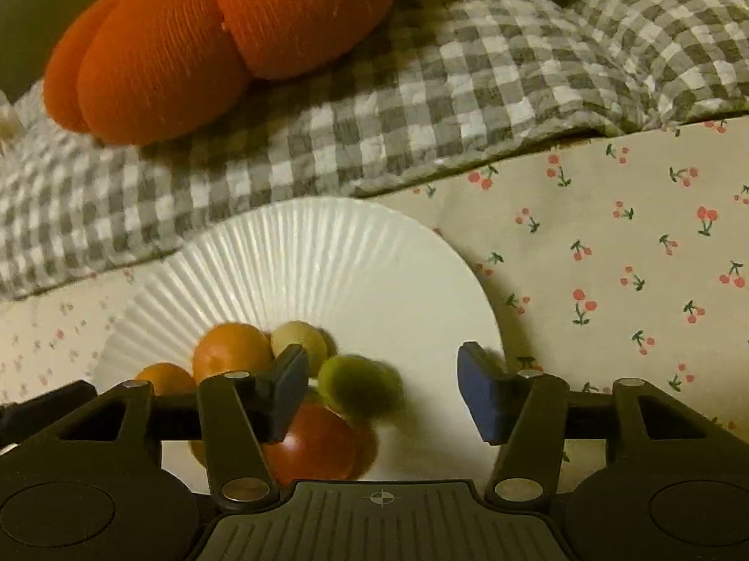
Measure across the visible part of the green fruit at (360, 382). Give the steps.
Physical size ≈ 2.9 cm
Opposite edges: (358, 422), (362, 356)
Size in the image = sqrt((362 - 358)^2 + (422 - 356)^2) = 66 px
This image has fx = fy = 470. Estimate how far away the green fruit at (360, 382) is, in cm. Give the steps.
Depth = focal length * physical size / size in the image = 470 * 2.9 / 66 = 20.7 cm
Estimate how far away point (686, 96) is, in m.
0.238
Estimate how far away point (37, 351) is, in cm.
30.3
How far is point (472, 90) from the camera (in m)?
0.277
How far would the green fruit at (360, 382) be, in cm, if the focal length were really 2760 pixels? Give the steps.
Depth = focal length * physical size / size in the image = 2760 * 2.9 / 66 = 121.3 cm
